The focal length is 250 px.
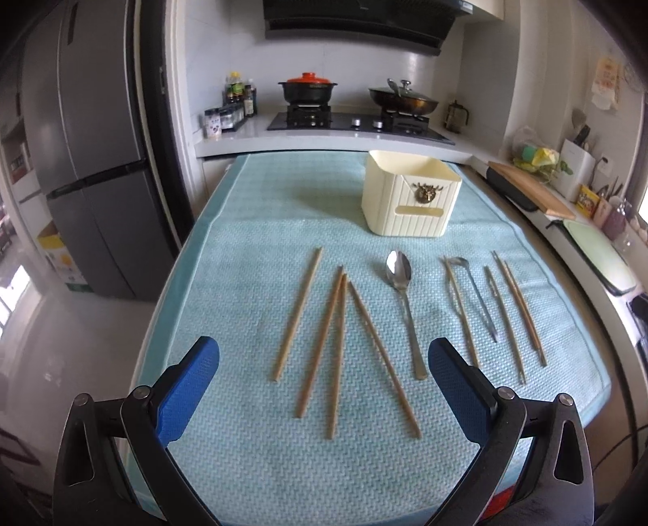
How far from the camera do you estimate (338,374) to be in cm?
26.4

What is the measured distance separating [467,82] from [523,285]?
1.262 metres

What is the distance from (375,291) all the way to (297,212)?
0.243m

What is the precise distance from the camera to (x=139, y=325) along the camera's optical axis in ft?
3.613

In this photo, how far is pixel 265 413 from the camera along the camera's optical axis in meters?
0.228

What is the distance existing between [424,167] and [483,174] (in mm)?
474

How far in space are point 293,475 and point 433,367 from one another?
0.619ft

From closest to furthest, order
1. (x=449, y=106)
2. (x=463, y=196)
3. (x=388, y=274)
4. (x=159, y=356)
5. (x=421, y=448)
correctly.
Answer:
1. (x=421, y=448)
2. (x=159, y=356)
3. (x=388, y=274)
4. (x=463, y=196)
5. (x=449, y=106)

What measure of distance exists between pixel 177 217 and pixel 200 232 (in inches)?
20.92

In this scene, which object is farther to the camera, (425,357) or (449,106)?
(449,106)

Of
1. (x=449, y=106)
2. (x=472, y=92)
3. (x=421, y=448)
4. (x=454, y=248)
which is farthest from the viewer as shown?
(x=449, y=106)

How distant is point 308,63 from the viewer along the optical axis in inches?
38.11

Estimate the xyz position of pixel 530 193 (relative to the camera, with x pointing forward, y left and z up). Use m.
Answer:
(0.522, -0.616, 0.220)

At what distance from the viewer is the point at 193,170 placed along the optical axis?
743 mm

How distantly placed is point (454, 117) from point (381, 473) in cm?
152.7

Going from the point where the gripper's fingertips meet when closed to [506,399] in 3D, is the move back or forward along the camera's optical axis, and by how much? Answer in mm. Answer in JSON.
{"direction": "back", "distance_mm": 72}

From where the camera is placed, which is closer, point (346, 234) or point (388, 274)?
point (388, 274)

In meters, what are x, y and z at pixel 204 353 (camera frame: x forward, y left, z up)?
(0.094, 0.050, -0.036)

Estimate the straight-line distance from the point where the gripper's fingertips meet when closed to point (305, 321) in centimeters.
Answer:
19.3

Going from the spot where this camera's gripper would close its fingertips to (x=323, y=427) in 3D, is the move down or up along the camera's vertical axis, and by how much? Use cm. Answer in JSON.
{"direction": "down", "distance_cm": 12.9}

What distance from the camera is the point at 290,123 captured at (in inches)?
34.23

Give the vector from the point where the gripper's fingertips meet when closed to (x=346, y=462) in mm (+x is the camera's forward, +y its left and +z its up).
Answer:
(61, -25, -157)

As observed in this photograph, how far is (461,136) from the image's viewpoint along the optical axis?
1.044 m

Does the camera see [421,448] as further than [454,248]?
No

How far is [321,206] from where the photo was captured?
1.708ft

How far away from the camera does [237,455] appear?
19.0 centimetres

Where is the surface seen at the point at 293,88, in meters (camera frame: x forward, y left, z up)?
(0.816, 0.114, 0.727)
